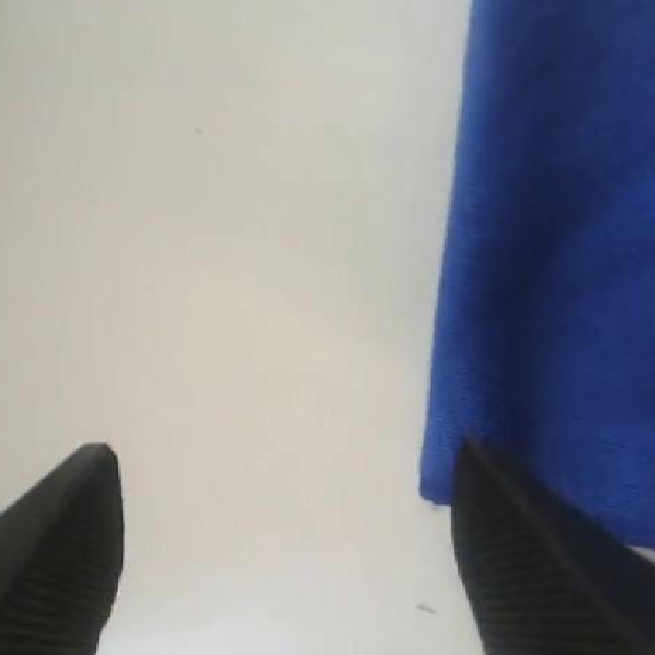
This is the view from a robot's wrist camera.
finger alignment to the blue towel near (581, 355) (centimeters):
right: 7.3 and up: 0.0
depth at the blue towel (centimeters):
17.2
